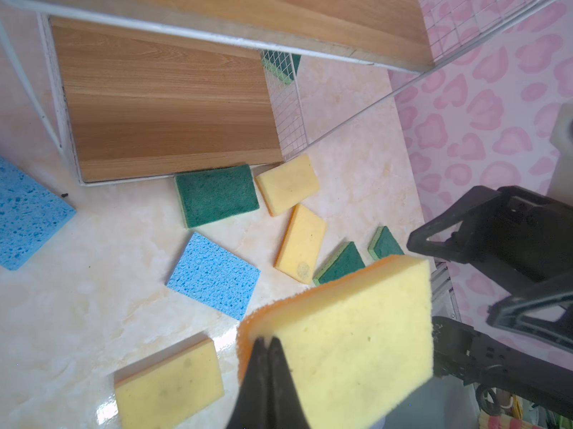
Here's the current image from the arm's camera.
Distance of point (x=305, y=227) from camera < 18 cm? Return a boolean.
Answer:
False
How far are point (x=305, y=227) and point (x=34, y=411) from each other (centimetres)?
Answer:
About 38.6 cm.
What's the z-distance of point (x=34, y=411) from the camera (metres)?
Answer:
Looks like 0.220 m.
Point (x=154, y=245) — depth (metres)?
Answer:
Its depth is about 0.301 m.
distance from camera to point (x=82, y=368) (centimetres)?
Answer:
That's 24.5 cm.
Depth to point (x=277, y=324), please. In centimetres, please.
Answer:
Point (x=277, y=324) sits about 9.1 cm away.
